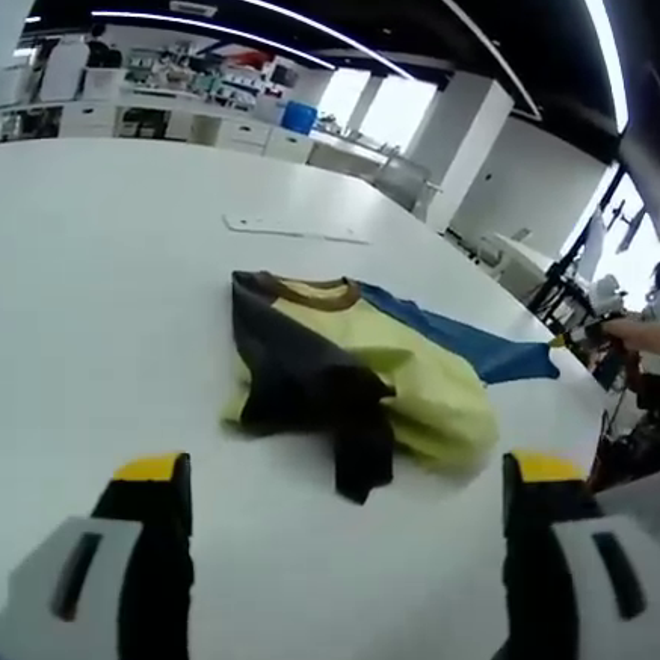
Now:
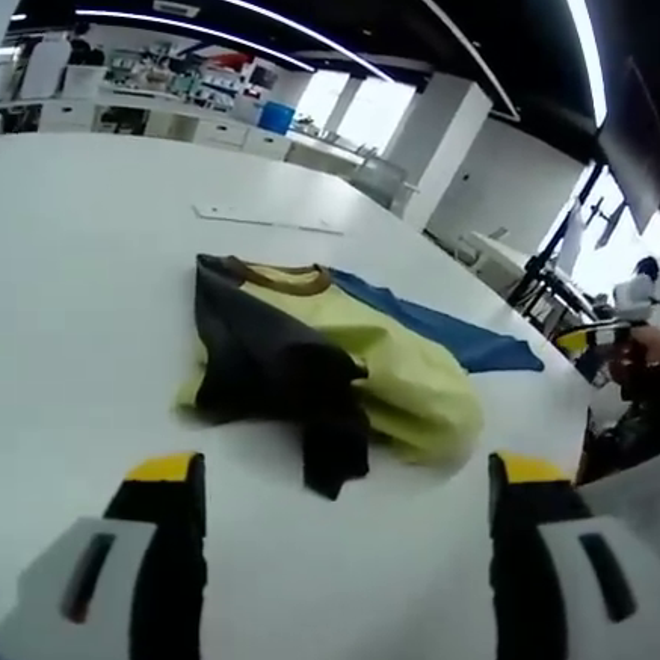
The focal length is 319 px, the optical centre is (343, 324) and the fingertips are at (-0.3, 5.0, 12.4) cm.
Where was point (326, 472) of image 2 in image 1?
[355, 481]
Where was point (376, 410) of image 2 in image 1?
[401, 424]
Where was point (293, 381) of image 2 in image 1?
[327, 399]
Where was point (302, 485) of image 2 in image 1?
[334, 493]
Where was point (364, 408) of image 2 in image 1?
[390, 423]
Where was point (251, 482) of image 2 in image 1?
[287, 491]
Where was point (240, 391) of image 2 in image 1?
[279, 407]
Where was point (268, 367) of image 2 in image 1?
[306, 387]
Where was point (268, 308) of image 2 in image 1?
[301, 328]
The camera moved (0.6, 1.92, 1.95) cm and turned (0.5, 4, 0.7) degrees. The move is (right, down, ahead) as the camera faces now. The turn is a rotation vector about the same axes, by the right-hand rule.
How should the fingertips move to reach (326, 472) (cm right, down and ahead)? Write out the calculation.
Match in image 1: (355, 481)
Lens distortion: too large to triangulate
Depth by eye ≈ 18.9 cm
Right of the camera ≈ -1.1 cm
Down from the camera ≈ 9.6 cm
From the fingertips = (right, down, depth) - fingertips = (-1.1, 9.6, 18.9) - (-0.3, 5.0, 12.4) = (-0.8, 4.6, 6.5) cm
Between the fingers? no
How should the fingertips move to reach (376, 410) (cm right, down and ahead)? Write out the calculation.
Match in image 1: (401, 424)
Lens distortion: too large to triangulate
Depth by eye ≈ 21.8 cm
Right of the camera ≈ 2.3 cm
Down from the camera ≈ 6.1 cm
From the fingertips = (right, down, depth) - fingertips = (2.3, 6.1, 21.8) - (-0.3, 5.0, 12.4) = (2.6, 1.1, 9.4) cm
Between the fingers? no
